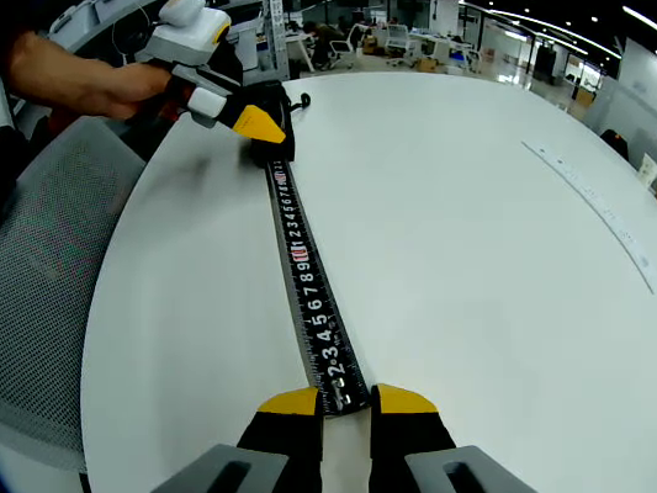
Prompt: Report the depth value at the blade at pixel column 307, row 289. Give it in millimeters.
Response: 151mm or so.

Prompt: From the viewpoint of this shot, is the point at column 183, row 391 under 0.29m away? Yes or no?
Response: Yes.

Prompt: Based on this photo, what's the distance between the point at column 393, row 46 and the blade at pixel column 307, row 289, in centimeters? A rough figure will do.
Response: About 487cm.

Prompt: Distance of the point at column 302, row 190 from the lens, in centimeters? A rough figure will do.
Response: Somewhere near 23cm.

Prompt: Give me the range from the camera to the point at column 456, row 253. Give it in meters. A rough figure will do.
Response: 0.17m, roughly.

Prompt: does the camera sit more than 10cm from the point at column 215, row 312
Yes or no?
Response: Yes.

